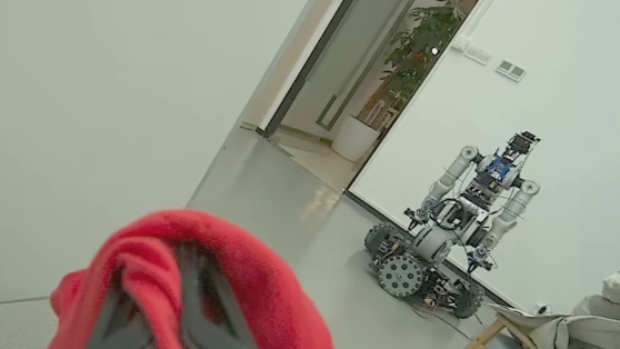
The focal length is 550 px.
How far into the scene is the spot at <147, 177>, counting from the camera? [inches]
43.4 in
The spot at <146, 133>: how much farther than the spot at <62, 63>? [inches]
9.5 in
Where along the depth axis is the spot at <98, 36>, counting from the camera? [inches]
31.8 in
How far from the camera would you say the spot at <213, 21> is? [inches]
39.5 in
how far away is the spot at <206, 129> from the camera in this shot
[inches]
46.0 in
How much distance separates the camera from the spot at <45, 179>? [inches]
34.3 in
